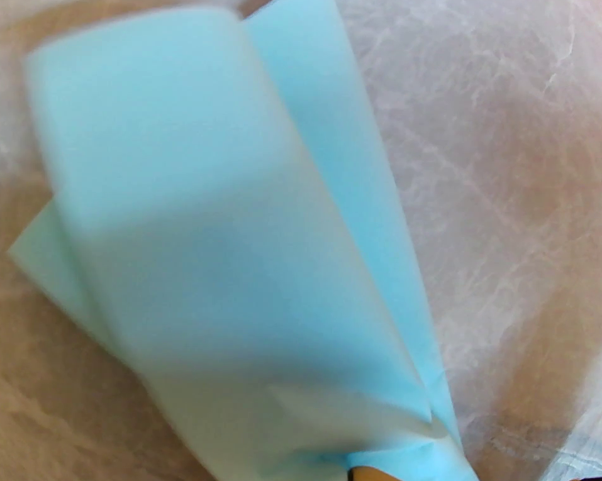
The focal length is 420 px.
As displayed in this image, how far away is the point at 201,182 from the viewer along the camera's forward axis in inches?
2.68

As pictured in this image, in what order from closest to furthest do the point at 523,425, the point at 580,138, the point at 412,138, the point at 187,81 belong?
the point at 187,81 < the point at 412,138 < the point at 523,425 < the point at 580,138

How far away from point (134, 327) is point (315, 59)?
0.06 meters

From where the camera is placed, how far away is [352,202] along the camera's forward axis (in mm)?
88

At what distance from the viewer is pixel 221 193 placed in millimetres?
69

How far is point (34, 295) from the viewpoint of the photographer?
0.196 feet

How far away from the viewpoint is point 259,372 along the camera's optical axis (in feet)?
0.25

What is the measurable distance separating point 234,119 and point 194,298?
31 mm

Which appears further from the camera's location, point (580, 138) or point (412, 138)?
point (580, 138)

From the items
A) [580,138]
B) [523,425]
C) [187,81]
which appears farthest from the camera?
[580,138]

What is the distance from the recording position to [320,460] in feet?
0.26

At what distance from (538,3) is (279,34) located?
150mm

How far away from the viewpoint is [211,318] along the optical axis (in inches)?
2.79

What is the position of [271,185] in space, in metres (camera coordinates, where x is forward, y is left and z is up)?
(0.074, 0.005, 0.010)

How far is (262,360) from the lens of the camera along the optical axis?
75mm

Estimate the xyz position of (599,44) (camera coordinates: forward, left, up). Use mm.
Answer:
(195, -187, 132)

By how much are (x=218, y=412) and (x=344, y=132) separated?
2.41 inches

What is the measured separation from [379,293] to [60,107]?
74 millimetres

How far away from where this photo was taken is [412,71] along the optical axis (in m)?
0.10

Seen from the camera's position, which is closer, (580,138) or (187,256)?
(187,256)

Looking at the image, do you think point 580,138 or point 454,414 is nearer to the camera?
point 454,414

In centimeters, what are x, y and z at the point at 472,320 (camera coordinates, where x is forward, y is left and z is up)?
(11.5, -5.0, -2.3)

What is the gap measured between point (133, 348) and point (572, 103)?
0.20 m
